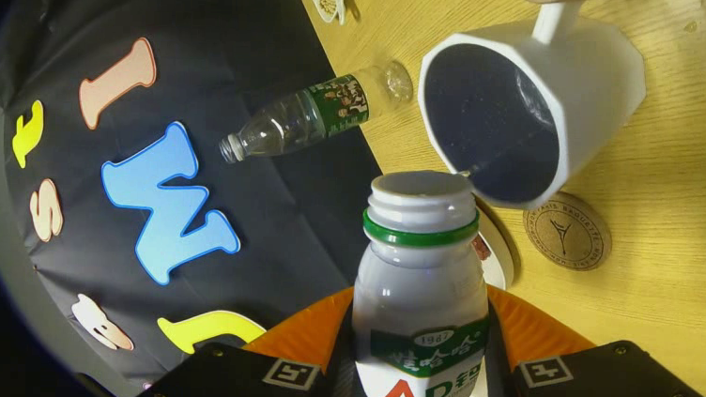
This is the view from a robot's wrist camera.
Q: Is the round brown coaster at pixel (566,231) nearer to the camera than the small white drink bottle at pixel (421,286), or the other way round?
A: The small white drink bottle.
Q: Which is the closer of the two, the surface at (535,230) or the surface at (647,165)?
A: The surface at (647,165).
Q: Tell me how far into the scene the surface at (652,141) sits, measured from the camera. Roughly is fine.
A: About 10 cm.
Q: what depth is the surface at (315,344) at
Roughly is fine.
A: About 10 cm.
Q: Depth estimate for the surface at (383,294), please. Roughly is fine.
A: About 10 cm.
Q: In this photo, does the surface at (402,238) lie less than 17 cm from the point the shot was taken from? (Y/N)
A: Y.
